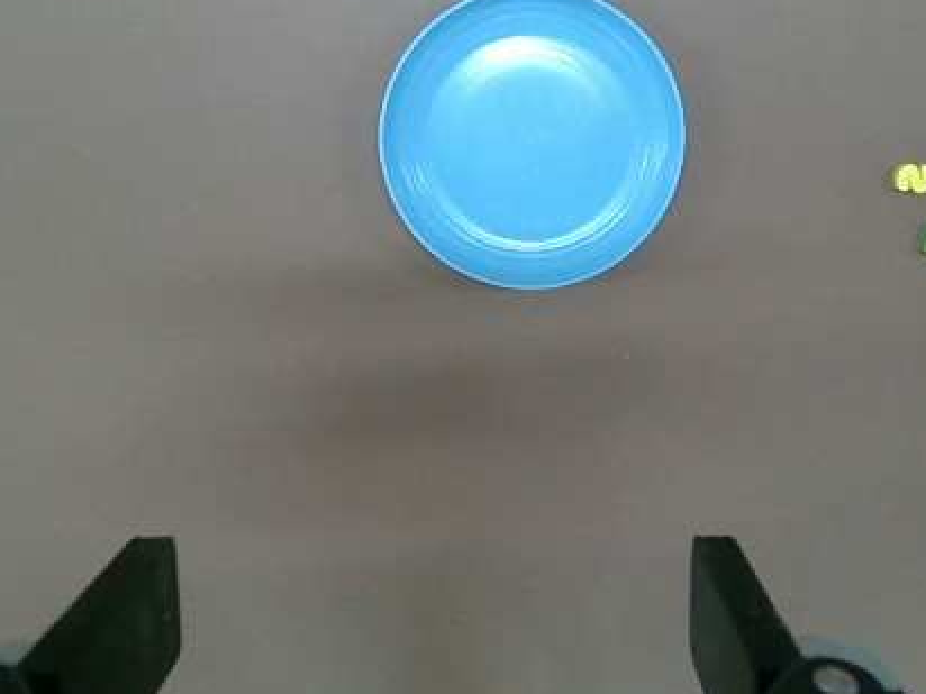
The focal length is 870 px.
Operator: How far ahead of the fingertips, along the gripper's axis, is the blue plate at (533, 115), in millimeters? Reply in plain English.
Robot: The forward offset of the blue plate at (533, 115) from the gripper's fingertips along the approach axis is 428 millimeters.
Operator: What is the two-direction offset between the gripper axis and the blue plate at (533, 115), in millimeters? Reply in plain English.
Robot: The in-plane displacement from the gripper axis to the blue plate at (533, 115) amounts to 37 millimeters right and 98 millimeters up.
